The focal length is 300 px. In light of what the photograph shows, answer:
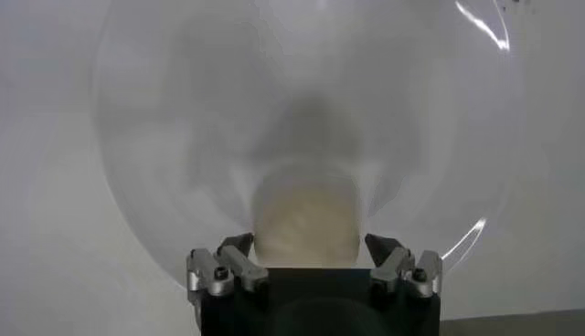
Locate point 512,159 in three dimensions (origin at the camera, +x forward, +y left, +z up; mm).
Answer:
(254, -186, 9)

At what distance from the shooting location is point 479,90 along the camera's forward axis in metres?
0.243

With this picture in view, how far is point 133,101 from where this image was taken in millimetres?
215

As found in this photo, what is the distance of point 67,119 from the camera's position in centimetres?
22.7

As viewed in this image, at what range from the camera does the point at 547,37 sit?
0.856 feet

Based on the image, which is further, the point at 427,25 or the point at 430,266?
the point at 427,25

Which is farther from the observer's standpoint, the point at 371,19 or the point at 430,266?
the point at 371,19

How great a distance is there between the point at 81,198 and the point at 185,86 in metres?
0.121

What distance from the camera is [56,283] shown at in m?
0.236

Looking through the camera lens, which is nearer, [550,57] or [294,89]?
[294,89]

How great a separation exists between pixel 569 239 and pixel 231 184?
320 mm

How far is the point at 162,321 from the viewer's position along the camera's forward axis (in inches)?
9.80

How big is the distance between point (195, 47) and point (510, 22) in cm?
26.6

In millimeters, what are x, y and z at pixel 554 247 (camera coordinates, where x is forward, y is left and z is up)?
(283, -247, -75)

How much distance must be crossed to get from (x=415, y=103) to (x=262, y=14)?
14.1 cm

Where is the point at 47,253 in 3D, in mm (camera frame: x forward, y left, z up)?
(234, 196, -66)

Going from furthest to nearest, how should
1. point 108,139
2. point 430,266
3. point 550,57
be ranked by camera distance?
point 550,57 > point 108,139 > point 430,266

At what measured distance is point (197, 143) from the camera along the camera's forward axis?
0.758ft

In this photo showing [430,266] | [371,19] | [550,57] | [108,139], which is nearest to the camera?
[430,266]

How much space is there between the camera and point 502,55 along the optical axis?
23.5 cm

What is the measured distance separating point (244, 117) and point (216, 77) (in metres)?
0.037

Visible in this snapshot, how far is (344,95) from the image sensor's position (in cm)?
24.2

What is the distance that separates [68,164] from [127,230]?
0.222 feet
